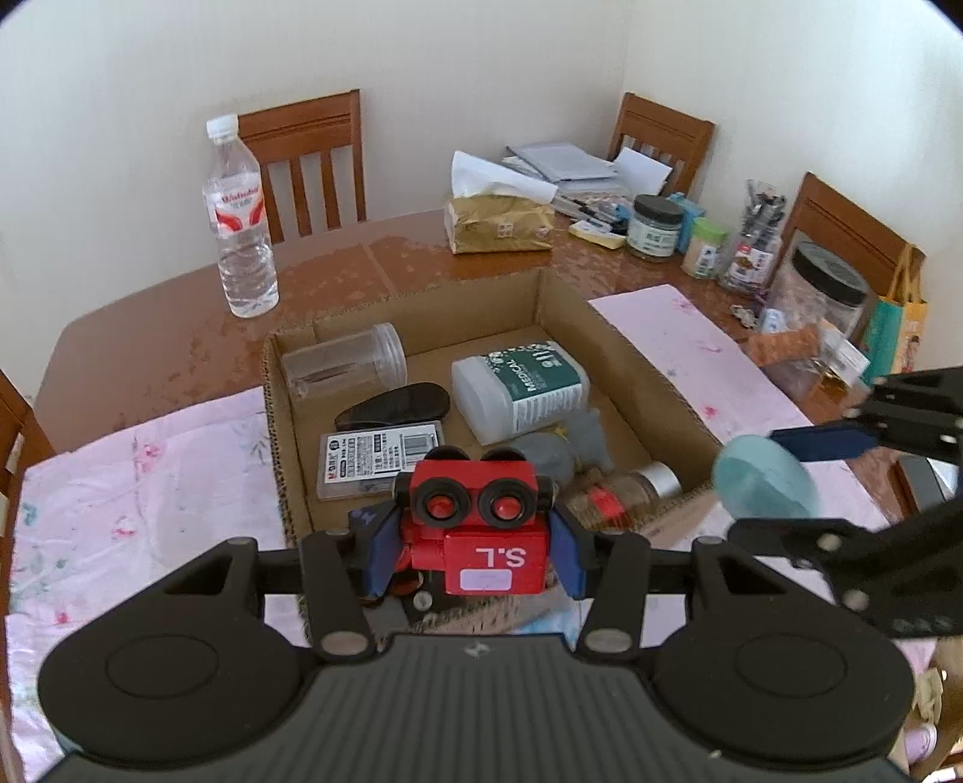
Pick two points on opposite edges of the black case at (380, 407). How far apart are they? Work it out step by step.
True size ≈ 8.1 cm
Opposite edges: (340, 413), (450, 399)
Size in the image = √((450 - 340)² + (413 - 399)²) = 111 px
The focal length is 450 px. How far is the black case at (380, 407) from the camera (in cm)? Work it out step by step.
Distance from the camera = focal length · true size / size in the image = 450 · 8.1 / 111 = 32.8 cm
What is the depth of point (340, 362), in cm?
31.6
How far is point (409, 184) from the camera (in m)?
1.197
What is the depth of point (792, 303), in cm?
36.4
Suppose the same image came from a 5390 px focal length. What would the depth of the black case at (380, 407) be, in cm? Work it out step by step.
Distance from the camera = focal length · true size / size in the image = 5390 · 8.1 / 111 = 393.3 cm
